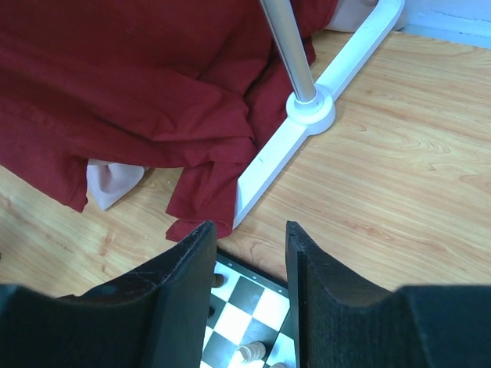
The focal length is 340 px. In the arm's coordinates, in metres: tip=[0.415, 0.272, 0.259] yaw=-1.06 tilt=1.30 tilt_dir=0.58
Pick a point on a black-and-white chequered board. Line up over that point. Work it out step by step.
Black-and-white chequered board: pixel (249, 319)
Spot straight below the gripper: (315, 292)
Offset right in the image ~ -0.069 m
Offset up in the image ~ -0.028 m
Image right, in the arm's axes = (cos(yaw), sin(yaw)) = (cos(-1.06), sin(-1.06)) = (0.489, -0.872)
Image up, in the arm's axes = (-sin(yaw), cos(yaw)) = (0.872, 0.489)
Move = offset right * image right + offset up * image up = -0.069 * (0.489, -0.872) + (-0.028) * (0.872, 0.489) = (-0.058, 0.046) m
Goal = tip + move = (0.415, 0.272) + (-0.058, 0.046) = (0.357, 0.318) m
Distance to move = sqrt((-0.058)**2 + 0.046**2) = 0.074 m
Lined up to begin with (within 0.02 m)? 0.074 >= 0.02, so no
